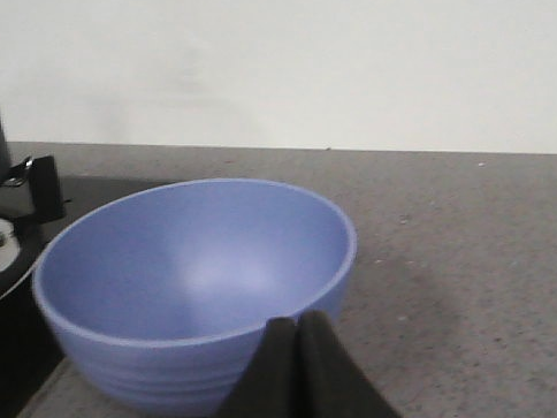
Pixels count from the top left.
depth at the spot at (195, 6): 545 millimeters
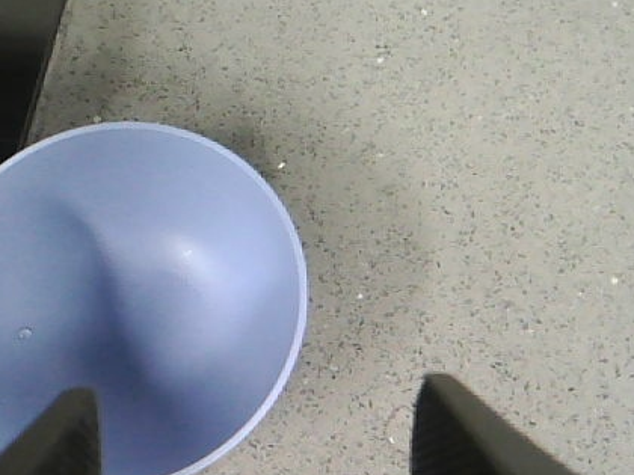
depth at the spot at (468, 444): 93 millimeters
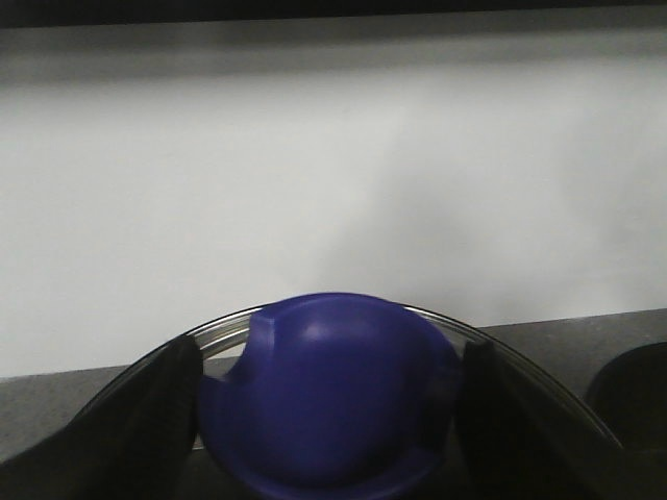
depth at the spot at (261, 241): 430 millimeters
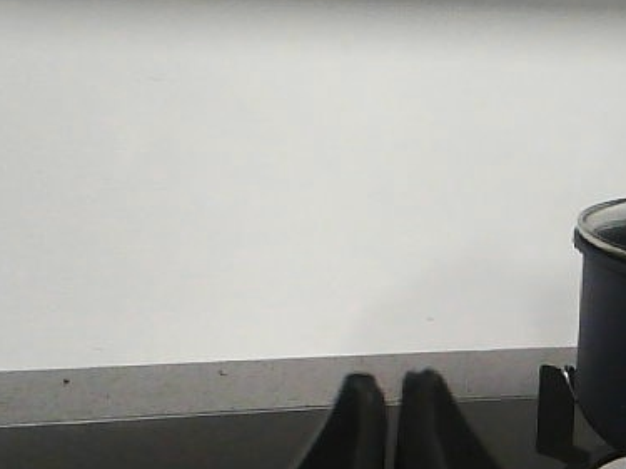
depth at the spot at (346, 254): 599 millimeters
